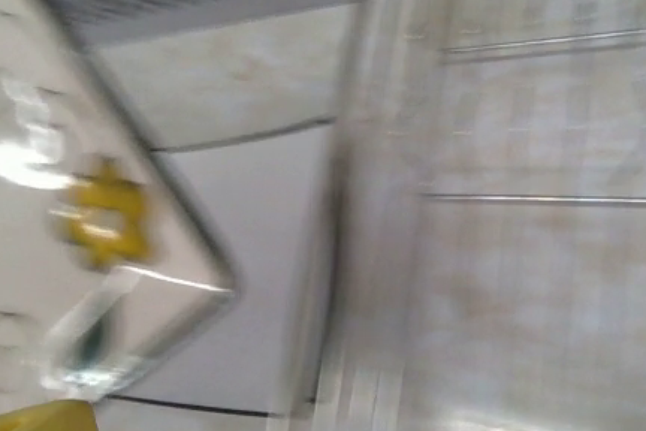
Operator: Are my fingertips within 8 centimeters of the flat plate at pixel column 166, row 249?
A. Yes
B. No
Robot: B. No
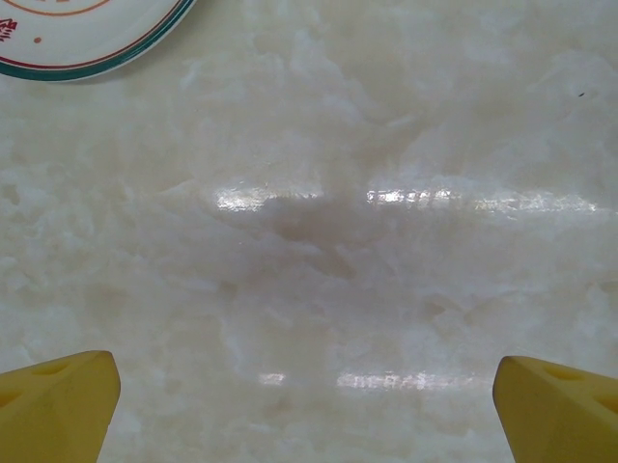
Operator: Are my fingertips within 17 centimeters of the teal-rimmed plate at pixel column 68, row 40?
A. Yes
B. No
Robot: B. No
